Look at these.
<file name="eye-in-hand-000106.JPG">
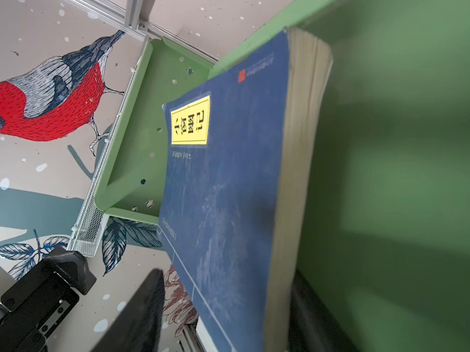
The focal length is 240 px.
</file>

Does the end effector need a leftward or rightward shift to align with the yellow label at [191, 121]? The yellow label at [191, 121]? left.
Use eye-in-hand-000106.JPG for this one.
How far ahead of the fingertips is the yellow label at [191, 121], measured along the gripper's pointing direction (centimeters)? 10.7 cm ahead.
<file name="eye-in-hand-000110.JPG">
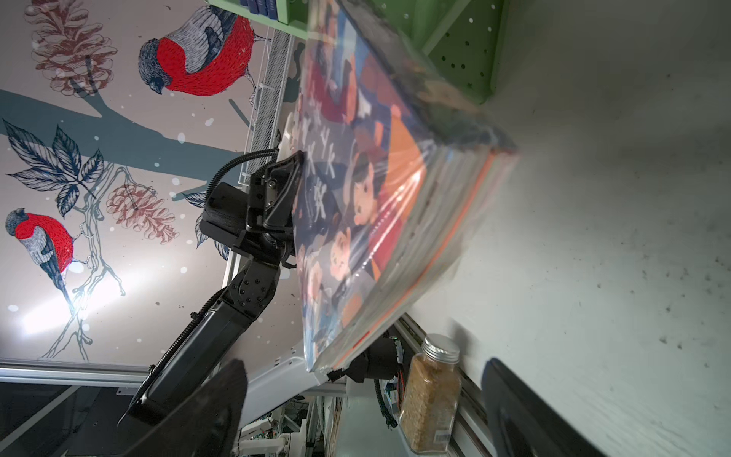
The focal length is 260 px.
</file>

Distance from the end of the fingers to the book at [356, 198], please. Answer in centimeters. Roughly 6.2 cm.
